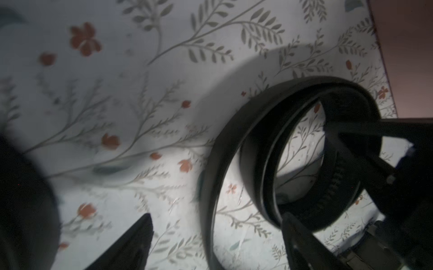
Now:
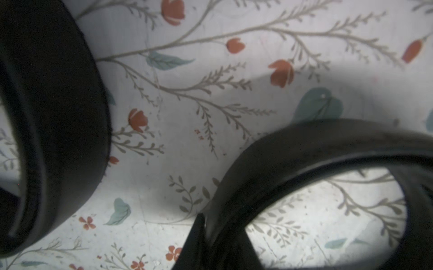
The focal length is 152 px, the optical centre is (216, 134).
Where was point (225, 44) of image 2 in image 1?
[150, 155]
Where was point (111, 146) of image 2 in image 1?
[61, 235]
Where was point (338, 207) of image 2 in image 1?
[231, 225]
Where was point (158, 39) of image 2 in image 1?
[101, 158]
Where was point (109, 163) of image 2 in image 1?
[59, 249]
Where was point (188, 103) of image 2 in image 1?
[128, 192]
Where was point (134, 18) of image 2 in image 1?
[80, 149]
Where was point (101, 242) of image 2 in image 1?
out of view
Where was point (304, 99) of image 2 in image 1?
[200, 176]
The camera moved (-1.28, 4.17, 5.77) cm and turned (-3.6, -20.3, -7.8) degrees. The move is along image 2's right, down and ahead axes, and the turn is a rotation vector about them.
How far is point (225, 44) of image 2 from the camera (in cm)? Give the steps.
Match in image 1: (150, 155)
Lens distortion: small, but non-square pixels can throw off triangulation
Estimated depth ≈ 6.9 cm
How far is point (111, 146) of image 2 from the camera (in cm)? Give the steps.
Match in image 1: (61, 235)
Lens distortion: small, but non-square pixels can throw off triangulation
Estimated depth ≈ 9.0 cm
